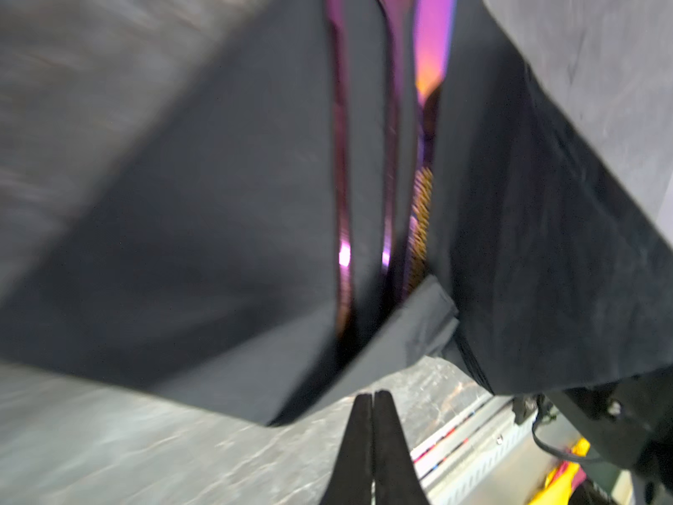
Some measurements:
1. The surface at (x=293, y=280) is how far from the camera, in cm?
It's about 11.9 cm away.
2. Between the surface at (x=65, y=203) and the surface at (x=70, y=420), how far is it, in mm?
The distance is about 65 mm.
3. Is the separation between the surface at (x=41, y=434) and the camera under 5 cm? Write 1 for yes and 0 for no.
0
